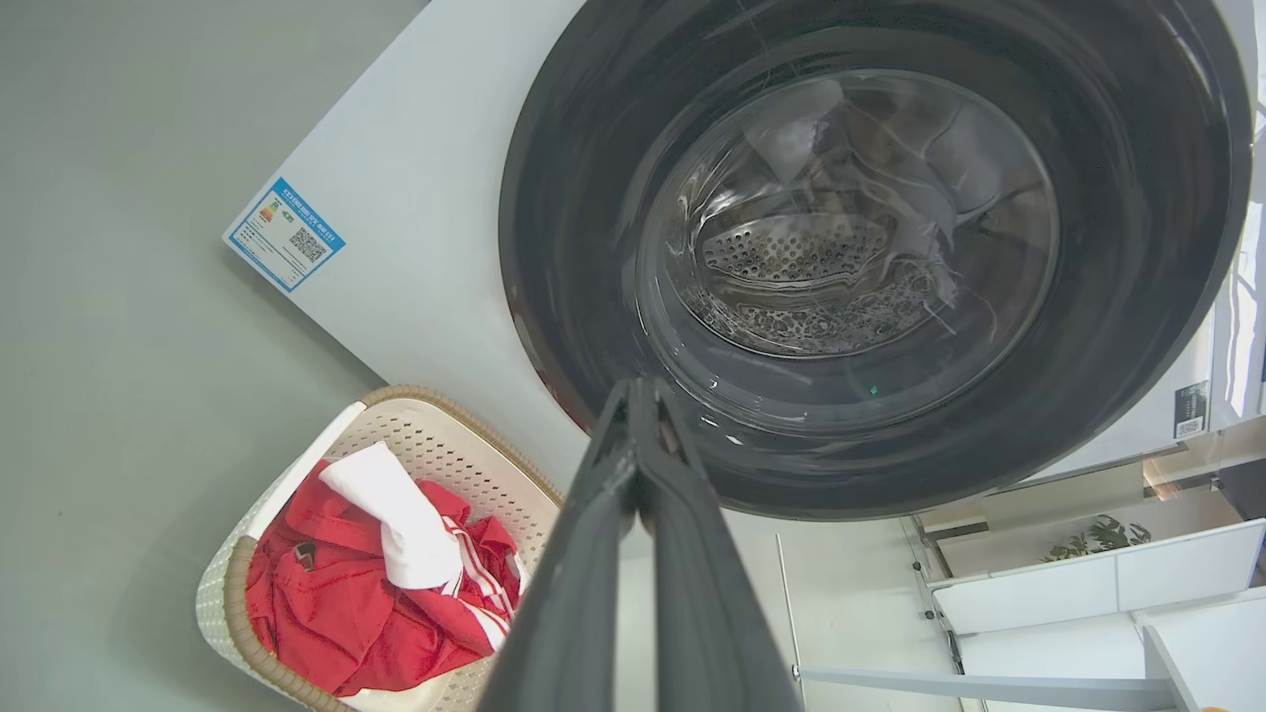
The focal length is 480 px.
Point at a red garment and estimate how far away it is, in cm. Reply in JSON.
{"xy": [362, 634], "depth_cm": 37.3}
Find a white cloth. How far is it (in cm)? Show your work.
Location: (367, 476)
Opposite edges: (352, 455), (440, 586)
Size in pixels = √((440 − 352)² + (586 − 455)²) = 158 px
Real size ≈ 13.5 cm
Distance from the camera = focal length × real size / size in pixels = 480 × 13.5 / 158 = 41.0 cm
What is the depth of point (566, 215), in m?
0.351
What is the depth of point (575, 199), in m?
0.345
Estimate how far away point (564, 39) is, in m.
0.291
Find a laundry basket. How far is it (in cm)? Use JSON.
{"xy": [446, 446], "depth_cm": 45.2}
